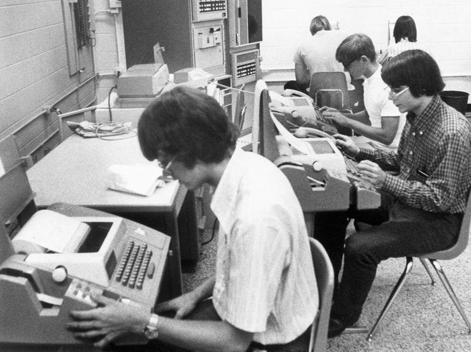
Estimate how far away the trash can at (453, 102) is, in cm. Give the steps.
Edge pixels: (440, 95), (469, 95)
Physical size ~ 29.4 cm
Size in the image = 469 - 440 = 29 px
Focal length ~ 530 px
Distance from the camera = focal length * physical size / size in the image = 530 * 29.4 / 29 = 537.3 cm
